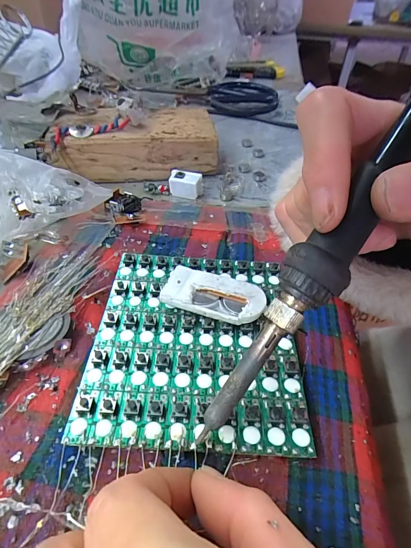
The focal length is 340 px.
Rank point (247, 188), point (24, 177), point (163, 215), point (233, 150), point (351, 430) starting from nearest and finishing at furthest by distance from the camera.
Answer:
point (351, 430) → point (24, 177) → point (163, 215) → point (247, 188) → point (233, 150)

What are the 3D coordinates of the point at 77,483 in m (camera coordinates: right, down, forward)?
(-0.048, 0.079, 0.130)

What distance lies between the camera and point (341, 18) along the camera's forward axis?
1.25 m

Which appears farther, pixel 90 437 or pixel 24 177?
pixel 24 177

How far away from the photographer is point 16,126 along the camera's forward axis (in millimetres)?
362

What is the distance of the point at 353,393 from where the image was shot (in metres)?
0.16

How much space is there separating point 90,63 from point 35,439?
0.56m

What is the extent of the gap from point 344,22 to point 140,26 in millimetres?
1182

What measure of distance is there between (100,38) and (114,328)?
44.8 centimetres

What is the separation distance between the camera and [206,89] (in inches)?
19.07

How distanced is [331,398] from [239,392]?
6.0cm

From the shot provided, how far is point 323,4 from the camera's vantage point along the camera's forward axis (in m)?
1.20

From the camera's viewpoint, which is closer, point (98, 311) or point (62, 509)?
point (62, 509)

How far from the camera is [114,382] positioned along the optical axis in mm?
146

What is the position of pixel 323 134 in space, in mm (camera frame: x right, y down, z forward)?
(40, -47, 116)

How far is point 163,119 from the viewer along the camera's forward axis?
0.32 meters

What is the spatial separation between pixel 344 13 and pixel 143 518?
1632 millimetres

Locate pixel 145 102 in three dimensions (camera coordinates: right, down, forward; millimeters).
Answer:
(-83, -237, 472)

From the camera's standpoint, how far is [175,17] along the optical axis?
1.399 ft

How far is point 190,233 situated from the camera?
0.25 metres

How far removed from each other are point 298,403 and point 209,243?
0.13m

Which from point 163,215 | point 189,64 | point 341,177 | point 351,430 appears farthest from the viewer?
point 189,64

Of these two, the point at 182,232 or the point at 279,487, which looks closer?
the point at 279,487
